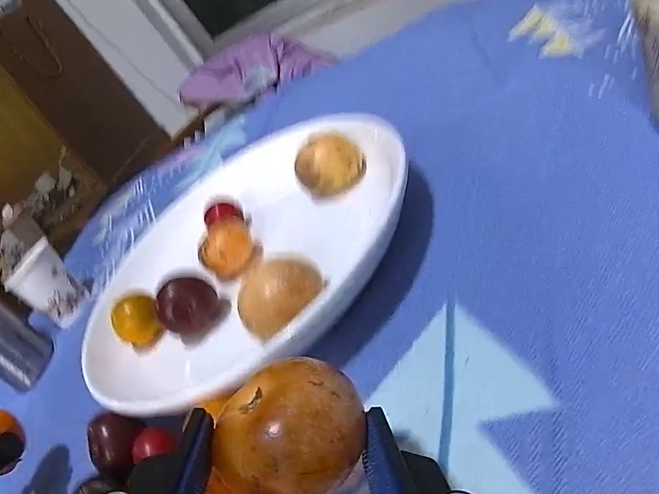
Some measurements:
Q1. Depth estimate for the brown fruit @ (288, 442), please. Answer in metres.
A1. 0.107

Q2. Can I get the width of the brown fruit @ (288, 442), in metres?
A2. 0.044

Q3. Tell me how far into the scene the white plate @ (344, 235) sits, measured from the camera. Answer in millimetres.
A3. 256

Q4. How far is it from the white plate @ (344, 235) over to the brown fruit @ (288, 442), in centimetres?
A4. 17.1

